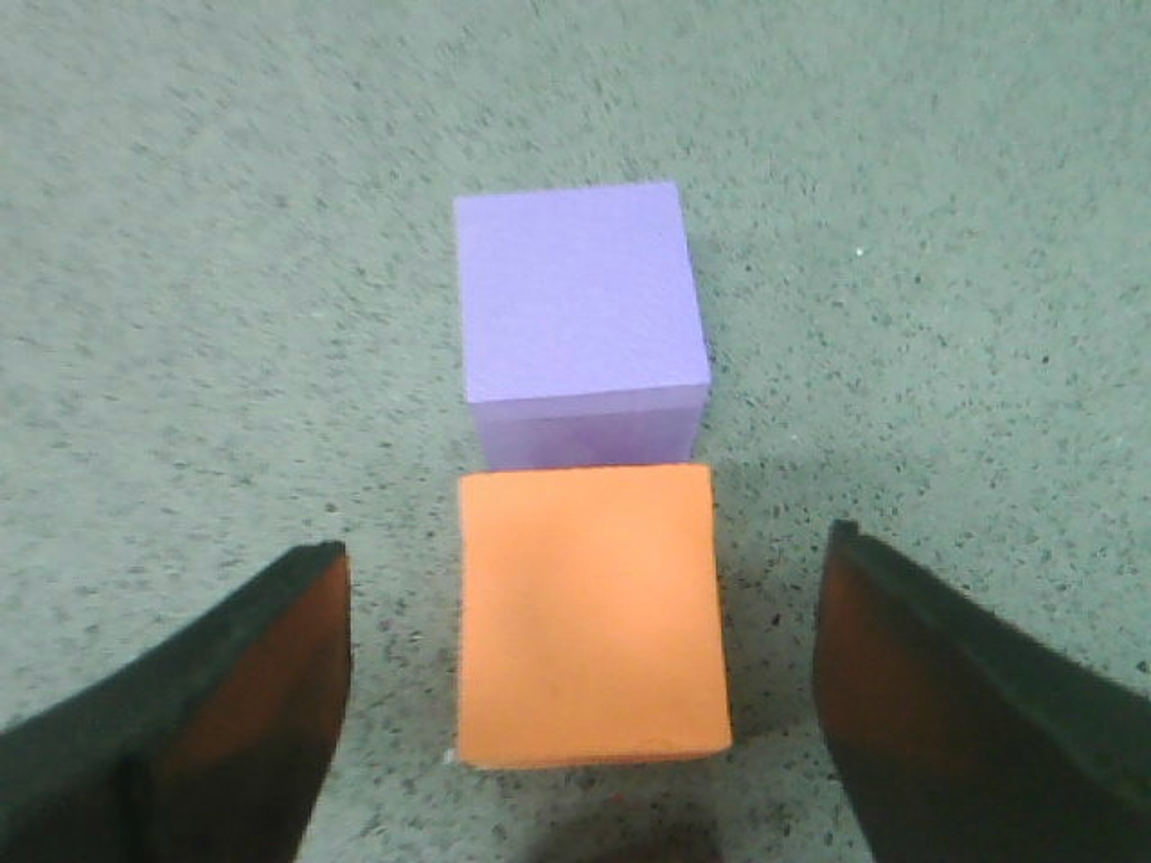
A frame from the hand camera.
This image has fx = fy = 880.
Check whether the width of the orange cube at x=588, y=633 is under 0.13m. Yes.
